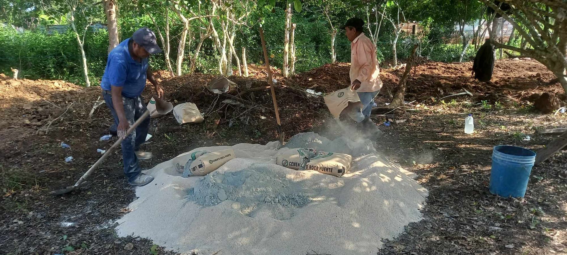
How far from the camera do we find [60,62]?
10219 mm

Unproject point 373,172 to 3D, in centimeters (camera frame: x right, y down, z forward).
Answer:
(88, 44, 313)

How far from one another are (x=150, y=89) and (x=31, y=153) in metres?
2.66

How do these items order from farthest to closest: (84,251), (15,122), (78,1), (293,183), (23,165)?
(78,1)
(15,122)
(23,165)
(293,183)
(84,251)

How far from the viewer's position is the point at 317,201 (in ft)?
9.19

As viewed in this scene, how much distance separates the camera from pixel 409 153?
4.22 meters

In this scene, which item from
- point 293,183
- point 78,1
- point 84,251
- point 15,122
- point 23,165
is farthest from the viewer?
point 78,1

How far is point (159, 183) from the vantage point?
325 centimetres

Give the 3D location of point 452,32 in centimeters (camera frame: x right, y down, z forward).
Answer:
(871, -488, 1650)

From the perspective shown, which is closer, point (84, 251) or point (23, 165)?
point (84, 251)

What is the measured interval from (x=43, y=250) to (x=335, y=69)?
23.8 ft

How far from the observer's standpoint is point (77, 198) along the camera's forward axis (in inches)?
127

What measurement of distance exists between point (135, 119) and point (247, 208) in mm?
1692

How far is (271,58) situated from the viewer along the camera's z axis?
41.9 ft

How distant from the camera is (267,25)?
13.2 m

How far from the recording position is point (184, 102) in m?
5.48

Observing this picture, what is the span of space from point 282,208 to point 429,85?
256 inches

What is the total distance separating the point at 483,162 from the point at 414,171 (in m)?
0.80

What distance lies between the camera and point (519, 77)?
835 centimetres

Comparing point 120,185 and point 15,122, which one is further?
point 15,122

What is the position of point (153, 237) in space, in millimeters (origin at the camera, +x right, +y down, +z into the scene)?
(-1016, 861, 2498)

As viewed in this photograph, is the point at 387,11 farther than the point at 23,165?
Yes

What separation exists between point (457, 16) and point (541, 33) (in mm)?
11474
